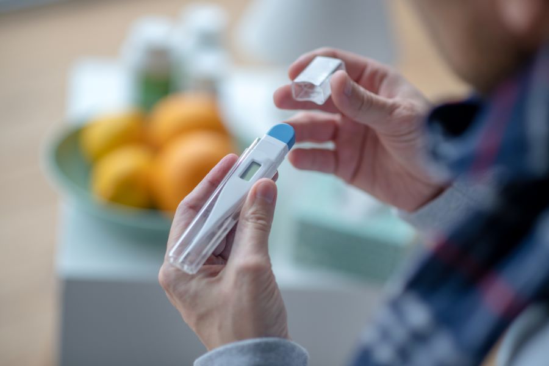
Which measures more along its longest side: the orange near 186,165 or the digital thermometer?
digital thermometer
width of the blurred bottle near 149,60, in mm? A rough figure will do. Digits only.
61
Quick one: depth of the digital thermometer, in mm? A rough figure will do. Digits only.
705
